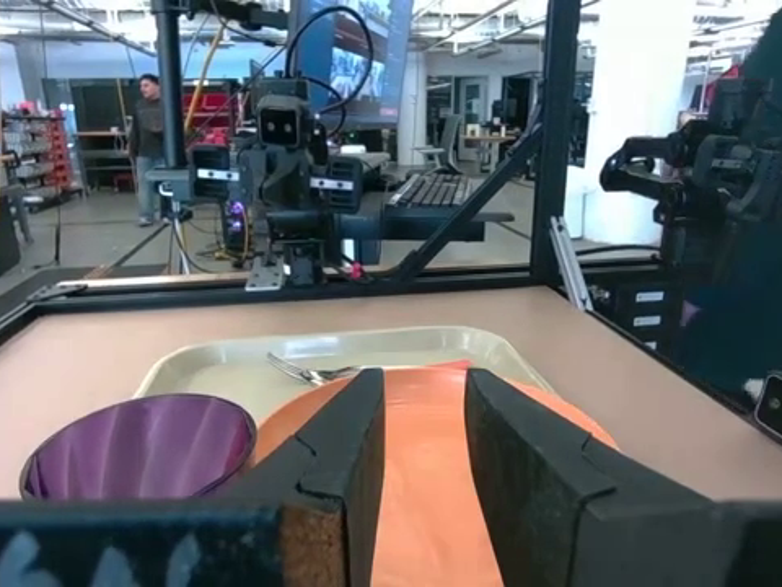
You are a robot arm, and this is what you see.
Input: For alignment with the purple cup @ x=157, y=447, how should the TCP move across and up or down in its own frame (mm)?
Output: Left 113 millimetres; down 93 millimetres
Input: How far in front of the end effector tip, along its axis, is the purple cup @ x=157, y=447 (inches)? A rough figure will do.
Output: Approximately 4 inches
